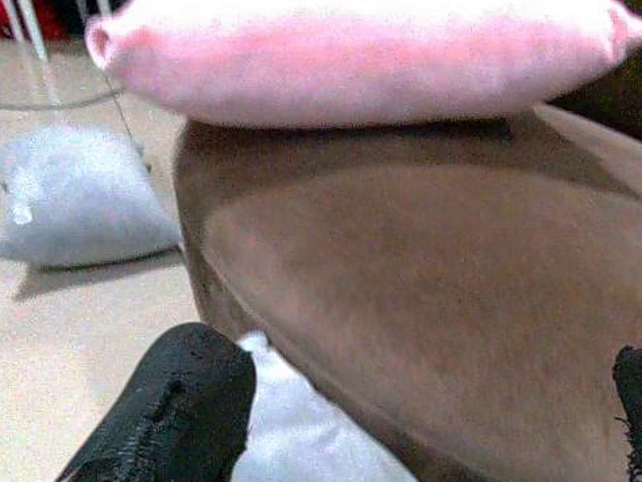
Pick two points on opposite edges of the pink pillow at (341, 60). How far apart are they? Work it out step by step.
True size: about 37.8 cm
Edge pixels: (95, 60), (622, 60)
Apparent size = 622 - 95 = 527 px
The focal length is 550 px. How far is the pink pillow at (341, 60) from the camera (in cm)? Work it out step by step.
Distance = focal length * true size / apparent size = 550 * 37.8 / 527 = 39.4 cm
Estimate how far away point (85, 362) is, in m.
0.80
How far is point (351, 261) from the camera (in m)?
0.37
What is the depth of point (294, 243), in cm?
38.6
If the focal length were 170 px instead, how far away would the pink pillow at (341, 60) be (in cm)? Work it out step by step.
Distance = focal length * true size / apparent size = 170 * 37.8 / 527 = 12.2 cm
